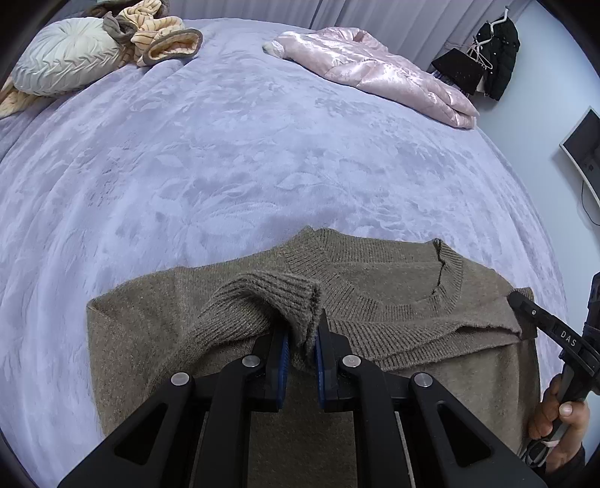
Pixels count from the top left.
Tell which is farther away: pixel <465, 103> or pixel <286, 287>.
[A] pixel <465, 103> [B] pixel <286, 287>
[A] pixel <465, 103>
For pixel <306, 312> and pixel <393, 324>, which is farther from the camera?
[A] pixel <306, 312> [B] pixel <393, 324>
[B] pixel <393, 324>
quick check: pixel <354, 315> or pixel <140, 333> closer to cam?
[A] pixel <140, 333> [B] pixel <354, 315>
[A] pixel <140, 333>
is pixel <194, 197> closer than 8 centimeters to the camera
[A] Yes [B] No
[B] No
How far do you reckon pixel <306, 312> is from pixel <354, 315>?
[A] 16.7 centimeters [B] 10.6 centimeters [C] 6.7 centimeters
[C] 6.7 centimeters
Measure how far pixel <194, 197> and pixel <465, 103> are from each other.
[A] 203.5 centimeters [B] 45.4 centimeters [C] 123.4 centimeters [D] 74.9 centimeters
[D] 74.9 centimeters
